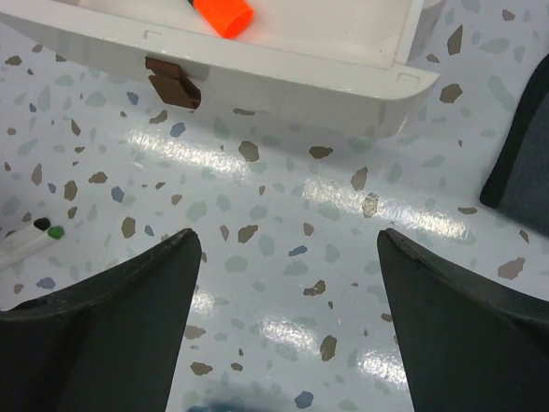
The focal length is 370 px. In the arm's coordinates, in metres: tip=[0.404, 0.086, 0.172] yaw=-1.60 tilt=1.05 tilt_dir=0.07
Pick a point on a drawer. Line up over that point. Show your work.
Drawer: pixel (319, 60)
Where the gripper would land: (321, 245)
Error right in the image ≈ 0.014 m
Error up in the image ≈ 0.078 m
Image right, in the arm's axes = (cos(yaw), sin(yaw)) = (cos(-1.60), sin(-1.60)) = (-0.029, -1.000)
Image up, in the arm's axes = (-sin(yaw), cos(yaw)) = (1.000, -0.029)
Move = error right * image right + error up * image up = 0.014 * (-0.029, -1.000) + 0.078 * (1.000, -0.029) = (0.078, -0.016) m
New position = tip + move = (0.404, 0.086) + (0.078, -0.016) = (0.482, 0.070) m
Length of the move = sqrt(0.078^2 + (-0.016)^2) = 0.080 m
Lined up before moving (within 0.02 m)? 0.080 >= 0.02, so no
